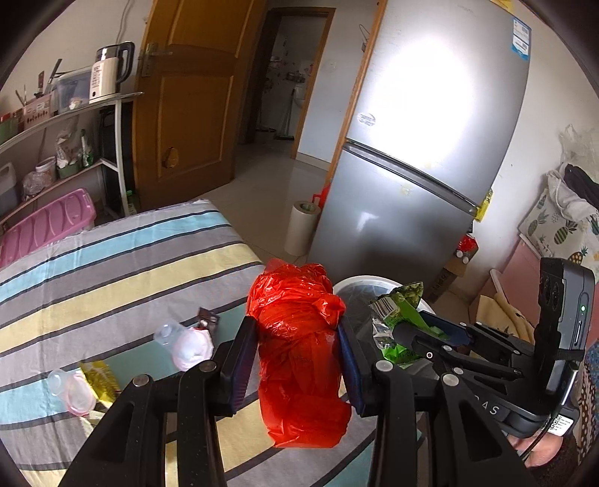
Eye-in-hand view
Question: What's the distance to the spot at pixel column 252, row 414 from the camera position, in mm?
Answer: Estimated at 170 millimetres.

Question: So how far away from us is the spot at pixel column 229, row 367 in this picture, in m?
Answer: Approximately 0.076 metres.

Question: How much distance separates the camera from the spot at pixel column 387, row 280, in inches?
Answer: That's 16.5 inches.

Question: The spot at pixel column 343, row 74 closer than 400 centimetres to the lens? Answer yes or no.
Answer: yes

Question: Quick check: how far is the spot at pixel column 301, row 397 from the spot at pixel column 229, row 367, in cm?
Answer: Estimated: 3.8 centimetres.

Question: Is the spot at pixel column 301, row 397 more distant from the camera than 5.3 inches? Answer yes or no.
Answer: no

